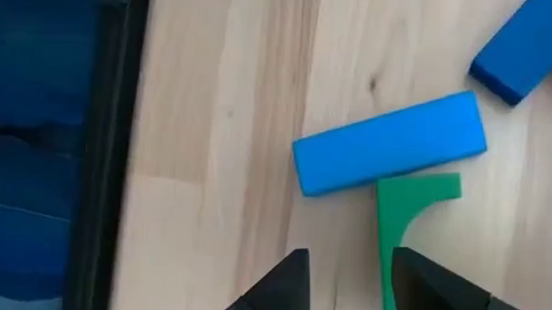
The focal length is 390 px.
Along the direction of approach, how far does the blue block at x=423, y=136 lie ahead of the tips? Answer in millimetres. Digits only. 54
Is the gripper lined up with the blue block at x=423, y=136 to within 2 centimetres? Nope.
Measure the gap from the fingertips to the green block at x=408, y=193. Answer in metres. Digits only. 0.05
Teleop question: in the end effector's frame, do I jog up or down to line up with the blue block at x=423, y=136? up
